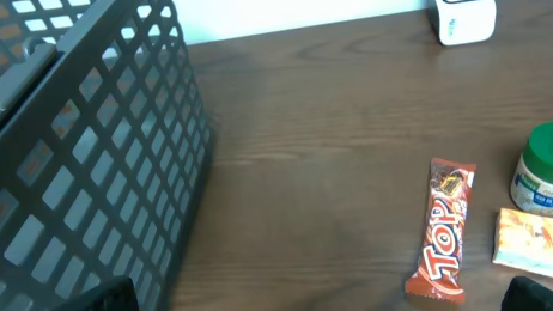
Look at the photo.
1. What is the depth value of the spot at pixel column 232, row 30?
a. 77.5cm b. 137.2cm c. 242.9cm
a.
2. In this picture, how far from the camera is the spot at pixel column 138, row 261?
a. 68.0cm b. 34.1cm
b.
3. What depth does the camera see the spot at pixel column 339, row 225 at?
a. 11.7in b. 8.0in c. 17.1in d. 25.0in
c.
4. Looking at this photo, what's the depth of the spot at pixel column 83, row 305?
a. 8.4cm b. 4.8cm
a.
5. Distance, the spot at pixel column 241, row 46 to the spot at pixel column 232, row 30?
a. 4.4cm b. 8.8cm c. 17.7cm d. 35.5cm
a.
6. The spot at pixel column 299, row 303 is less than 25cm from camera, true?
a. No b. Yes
a.
